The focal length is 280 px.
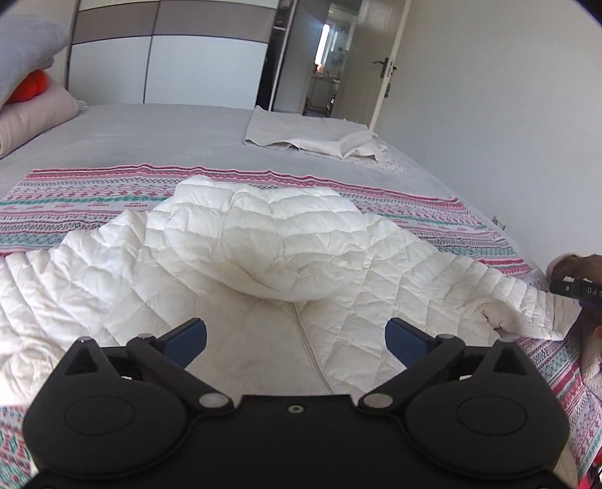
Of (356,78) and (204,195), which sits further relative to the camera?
(356,78)

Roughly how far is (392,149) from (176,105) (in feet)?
3.347

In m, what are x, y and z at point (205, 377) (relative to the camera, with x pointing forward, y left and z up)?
(0.192, 0.069, -0.095)

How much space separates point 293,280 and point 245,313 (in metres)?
0.055

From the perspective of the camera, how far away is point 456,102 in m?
1.309

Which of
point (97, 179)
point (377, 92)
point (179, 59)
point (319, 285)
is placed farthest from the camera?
point (377, 92)

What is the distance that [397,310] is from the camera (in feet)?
0.956

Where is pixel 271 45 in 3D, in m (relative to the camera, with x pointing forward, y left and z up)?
(1.632, 0.177, 1.543)

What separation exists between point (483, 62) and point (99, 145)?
1.877 metres

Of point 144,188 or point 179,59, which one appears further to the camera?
point 179,59

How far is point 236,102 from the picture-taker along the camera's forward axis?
1.821m

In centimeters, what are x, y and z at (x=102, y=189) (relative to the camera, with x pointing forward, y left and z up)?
(40.6, 34.6, 11.6)

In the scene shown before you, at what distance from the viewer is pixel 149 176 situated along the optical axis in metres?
0.472

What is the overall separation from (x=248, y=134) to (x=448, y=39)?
1600mm

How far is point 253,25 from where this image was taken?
1.464m

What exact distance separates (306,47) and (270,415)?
410.9cm

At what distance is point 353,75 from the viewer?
2.162m

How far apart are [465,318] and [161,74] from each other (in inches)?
86.23

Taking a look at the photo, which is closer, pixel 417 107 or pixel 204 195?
pixel 204 195

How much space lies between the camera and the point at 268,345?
231 mm

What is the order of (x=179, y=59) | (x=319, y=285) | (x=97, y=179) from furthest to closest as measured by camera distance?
(x=179, y=59), (x=97, y=179), (x=319, y=285)

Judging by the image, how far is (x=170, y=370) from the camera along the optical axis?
0.072 metres

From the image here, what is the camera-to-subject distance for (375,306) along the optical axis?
0.952 ft
